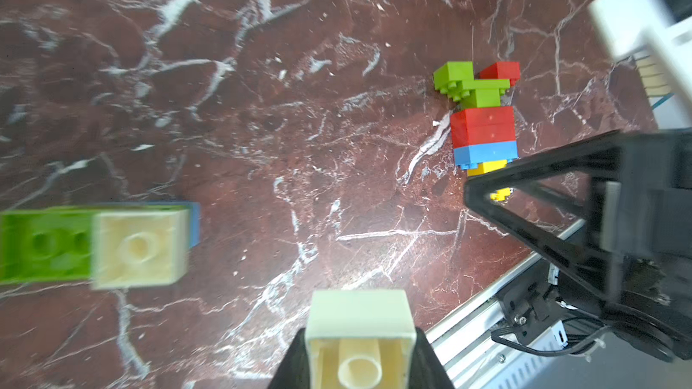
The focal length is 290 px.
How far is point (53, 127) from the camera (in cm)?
24.4
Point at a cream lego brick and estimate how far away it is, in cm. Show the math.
Position in the image: (361, 334)
Edge pixels: (308, 355), (411, 354)
Size in pixels = sqrt((411 - 308)^2 + (355 - 354)^2) = 103 px
Actual size: about 2.9 cm
Distance from the camera = focal length * actual size / size in pixels = 290 * 2.9 / 103 = 8.2 cm
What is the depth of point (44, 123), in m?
0.243
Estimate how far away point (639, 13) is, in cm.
13.9
